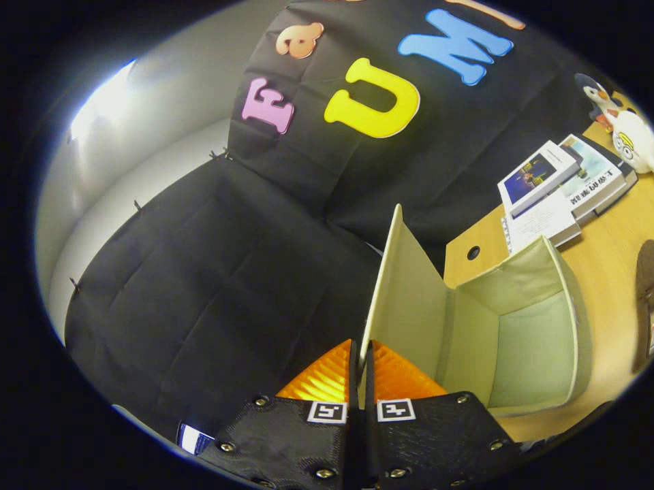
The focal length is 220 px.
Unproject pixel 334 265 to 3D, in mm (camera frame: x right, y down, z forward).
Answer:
(32, 101, 942)

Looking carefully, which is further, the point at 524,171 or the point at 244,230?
the point at 244,230

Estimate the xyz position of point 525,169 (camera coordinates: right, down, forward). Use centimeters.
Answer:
(49.7, -23.8, 37.3)

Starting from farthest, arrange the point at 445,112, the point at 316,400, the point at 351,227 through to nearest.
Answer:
the point at 351,227 → the point at 445,112 → the point at 316,400

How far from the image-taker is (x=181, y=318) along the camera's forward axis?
0.639 m

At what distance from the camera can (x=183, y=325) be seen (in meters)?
0.627

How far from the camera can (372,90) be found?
1.827 ft

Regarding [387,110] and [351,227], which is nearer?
[387,110]

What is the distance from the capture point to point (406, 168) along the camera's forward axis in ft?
2.379

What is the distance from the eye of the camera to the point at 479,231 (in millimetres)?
658

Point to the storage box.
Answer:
[519,340]

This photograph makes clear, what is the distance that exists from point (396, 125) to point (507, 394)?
2.857 ft

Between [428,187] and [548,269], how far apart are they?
1.938 feet

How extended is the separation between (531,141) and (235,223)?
46.16 inches

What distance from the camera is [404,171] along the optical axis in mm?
738

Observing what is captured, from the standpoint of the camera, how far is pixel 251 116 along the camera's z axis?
2.711ft

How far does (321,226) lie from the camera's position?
3.372ft

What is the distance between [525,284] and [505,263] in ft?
0.255
